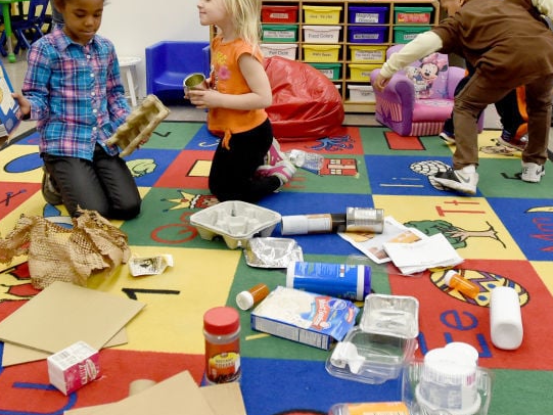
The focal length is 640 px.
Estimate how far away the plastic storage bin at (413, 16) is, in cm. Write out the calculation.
Opposite edges: (393, 15), (432, 15)
Actual size ≈ 28.0 cm
Size in the image = 432 − 393 = 39 px
Distance = focal length × actual size / size in the image = 640 × 28.0 / 39 = 459.5 cm
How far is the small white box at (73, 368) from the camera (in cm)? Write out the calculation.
Opposite edges: (48, 380), (99, 354)
Actual size ≈ 14.5 cm
Size in the image = √((99 − 48)² + (380 − 354)²) = 57 px
Distance = focal length × actual size / size in the image = 640 × 14.5 / 57 = 162.8 cm
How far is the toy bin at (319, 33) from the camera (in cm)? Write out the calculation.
Opposite edges: (301, 34), (340, 35)
Actual size ≈ 28.5 cm
Size in the image = √((340 − 301)² + (35 − 34)²) = 39 px
Distance = focal length × actual size / size in the image = 640 × 28.5 / 39 = 467.7 cm
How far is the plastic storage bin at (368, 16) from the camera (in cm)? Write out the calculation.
Opposite edges: (348, 14), (388, 14)
Actual size ≈ 29.0 cm
Size in the image = 388 − 348 = 40 px
Distance = focal length × actual size / size in the image = 640 × 29.0 / 40 = 464.0 cm
